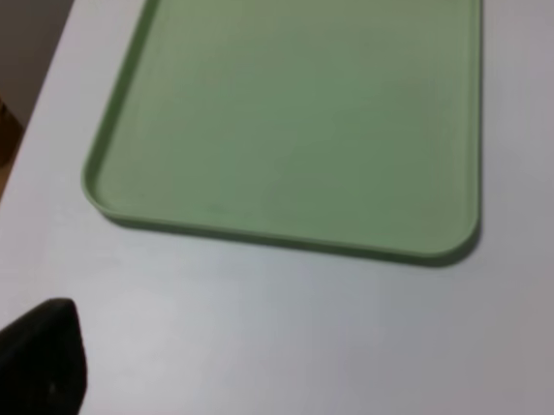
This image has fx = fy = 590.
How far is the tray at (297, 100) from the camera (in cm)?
43.4
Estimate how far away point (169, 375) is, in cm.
34.6
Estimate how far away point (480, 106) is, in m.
0.437
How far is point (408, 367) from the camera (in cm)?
34.2
